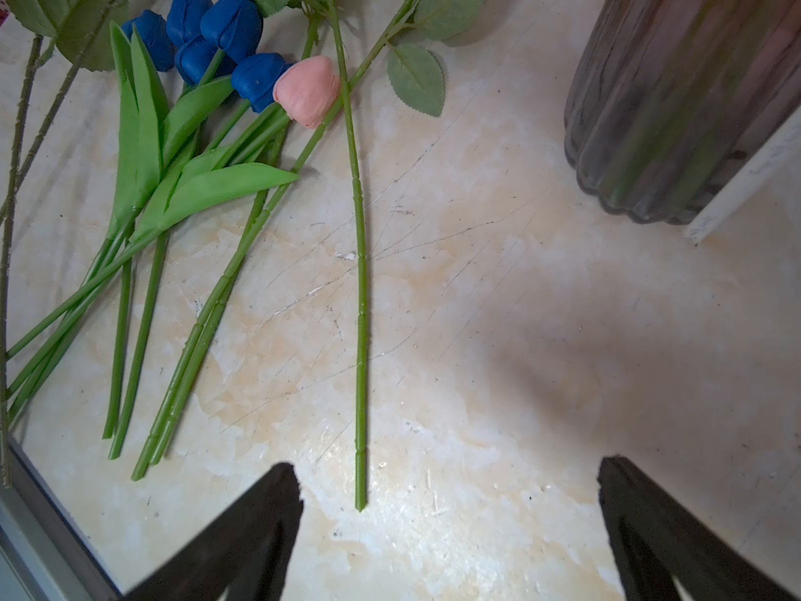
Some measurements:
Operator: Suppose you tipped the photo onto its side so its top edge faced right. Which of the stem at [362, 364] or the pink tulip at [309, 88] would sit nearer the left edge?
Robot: the stem
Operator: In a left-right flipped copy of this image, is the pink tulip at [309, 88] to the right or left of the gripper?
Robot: right
